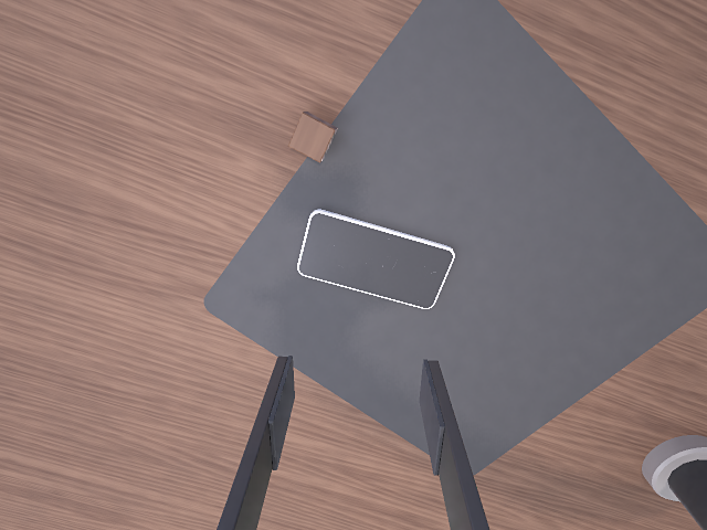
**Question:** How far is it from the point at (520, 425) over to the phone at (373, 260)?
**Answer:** 10.9 in.

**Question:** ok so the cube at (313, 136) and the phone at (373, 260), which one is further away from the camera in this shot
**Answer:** The phone.

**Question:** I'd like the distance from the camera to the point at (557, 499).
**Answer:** 19.2 in.

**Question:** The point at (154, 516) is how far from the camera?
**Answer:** 20.8 in.

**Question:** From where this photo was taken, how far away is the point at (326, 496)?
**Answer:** 19.7 in.

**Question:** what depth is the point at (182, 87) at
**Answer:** 12.2 in.

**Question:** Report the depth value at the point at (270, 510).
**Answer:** 20.3 in.

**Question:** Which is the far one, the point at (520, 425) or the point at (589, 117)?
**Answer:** The point at (520, 425).

